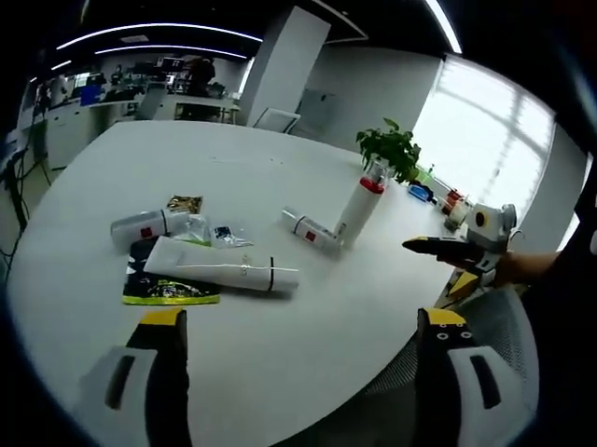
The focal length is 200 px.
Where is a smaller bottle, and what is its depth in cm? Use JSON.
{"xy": [367, 193], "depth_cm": 30.7}
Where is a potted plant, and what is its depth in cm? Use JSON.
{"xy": [390, 148], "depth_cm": 86.1}
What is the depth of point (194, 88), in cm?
268.2
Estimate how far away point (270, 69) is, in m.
2.131
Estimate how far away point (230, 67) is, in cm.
413.9
